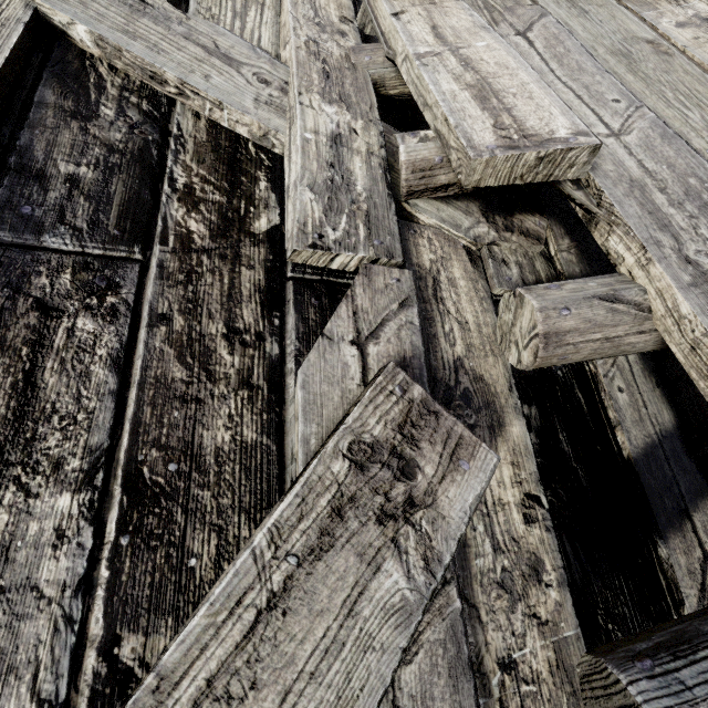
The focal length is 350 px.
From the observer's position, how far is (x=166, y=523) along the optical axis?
119 cm

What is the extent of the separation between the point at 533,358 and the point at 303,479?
1014mm

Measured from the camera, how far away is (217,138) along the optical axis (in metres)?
1.91

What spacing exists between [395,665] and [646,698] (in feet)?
2.05

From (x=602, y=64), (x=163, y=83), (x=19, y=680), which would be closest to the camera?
(x=19, y=680)

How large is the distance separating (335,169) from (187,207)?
77cm

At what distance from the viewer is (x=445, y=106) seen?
1.68 metres

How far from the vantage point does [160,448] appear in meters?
1.27

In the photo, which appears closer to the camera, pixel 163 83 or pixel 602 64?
pixel 163 83

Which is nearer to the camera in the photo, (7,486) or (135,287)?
(7,486)

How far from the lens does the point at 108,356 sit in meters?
1.33

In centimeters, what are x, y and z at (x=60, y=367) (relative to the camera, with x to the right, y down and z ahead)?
(-105, 5, 126)

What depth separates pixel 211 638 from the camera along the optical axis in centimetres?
93

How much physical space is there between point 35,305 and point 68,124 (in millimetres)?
972

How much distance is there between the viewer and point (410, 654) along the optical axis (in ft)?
3.82

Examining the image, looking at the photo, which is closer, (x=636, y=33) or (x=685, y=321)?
(x=685, y=321)

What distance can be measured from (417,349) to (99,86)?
2.08 m

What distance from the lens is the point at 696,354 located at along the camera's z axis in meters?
1.25

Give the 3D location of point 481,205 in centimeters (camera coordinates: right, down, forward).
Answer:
(82, -95, 227)

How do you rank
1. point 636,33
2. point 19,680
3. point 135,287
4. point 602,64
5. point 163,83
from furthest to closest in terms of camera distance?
point 636,33
point 602,64
point 163,83
point 135,287
point 19,680

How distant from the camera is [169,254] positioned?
5.13 ft

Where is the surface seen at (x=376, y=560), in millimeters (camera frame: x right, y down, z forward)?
(71, 645, 1107)

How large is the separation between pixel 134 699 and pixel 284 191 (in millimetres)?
2017
